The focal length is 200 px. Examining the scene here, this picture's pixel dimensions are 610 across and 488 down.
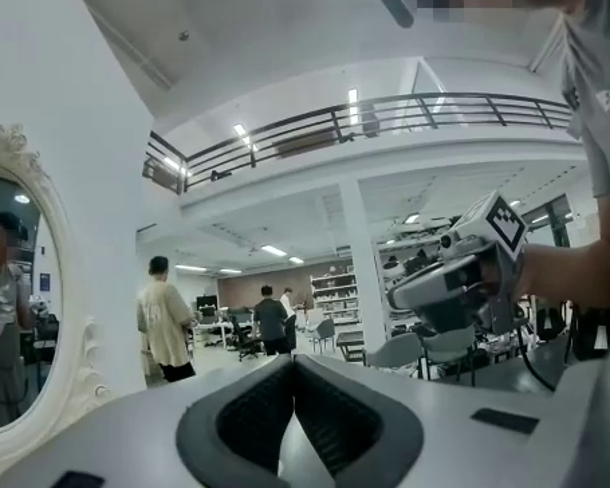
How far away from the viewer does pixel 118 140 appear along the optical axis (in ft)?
1.640

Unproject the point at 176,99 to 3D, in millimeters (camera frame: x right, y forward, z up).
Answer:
(-2486, 3115, 2910)

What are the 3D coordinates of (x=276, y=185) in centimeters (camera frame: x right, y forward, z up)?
(-34.4, 244.7, 72.6)

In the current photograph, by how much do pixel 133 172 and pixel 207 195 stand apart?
2.146 metres

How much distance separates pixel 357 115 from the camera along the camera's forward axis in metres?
2.666

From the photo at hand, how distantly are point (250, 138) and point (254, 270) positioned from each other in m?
3.041

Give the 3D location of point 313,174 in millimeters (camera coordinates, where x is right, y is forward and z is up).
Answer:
(100, 2380, 833)

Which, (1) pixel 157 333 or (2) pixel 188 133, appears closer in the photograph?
(1) pixel 157 333

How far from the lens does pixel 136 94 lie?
571 mm

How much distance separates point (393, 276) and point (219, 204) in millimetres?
2333

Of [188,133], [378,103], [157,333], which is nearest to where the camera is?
[157,333]

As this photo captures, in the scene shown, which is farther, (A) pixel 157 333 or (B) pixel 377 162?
(B) pixel 377 162

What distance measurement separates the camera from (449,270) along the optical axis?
0.647ft

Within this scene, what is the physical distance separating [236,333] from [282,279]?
1719mm

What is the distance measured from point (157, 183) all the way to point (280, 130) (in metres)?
1.927

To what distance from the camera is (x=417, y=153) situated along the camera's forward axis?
221.7 cm

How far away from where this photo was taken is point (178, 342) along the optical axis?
4.482ft

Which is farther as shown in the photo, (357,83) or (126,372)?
(357,83)

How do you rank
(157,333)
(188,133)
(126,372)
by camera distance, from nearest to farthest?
(126,372), (157,333), (188,133)

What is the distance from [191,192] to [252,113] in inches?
96.22

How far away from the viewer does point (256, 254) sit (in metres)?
4.414

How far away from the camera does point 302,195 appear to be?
8.254ft

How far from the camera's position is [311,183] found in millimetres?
2372
